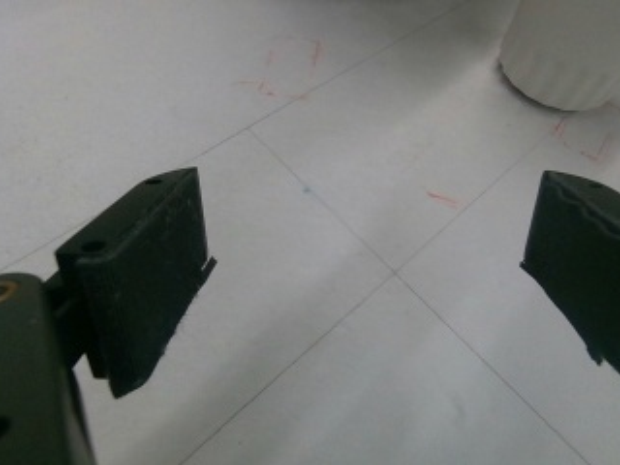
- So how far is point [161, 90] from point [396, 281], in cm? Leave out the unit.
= 13.9
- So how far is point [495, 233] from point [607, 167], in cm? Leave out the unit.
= 7.2
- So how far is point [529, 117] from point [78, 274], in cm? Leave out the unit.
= 20.7
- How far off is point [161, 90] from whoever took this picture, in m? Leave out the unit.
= 0.200
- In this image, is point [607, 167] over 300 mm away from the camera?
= no
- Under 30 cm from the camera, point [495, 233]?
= yes
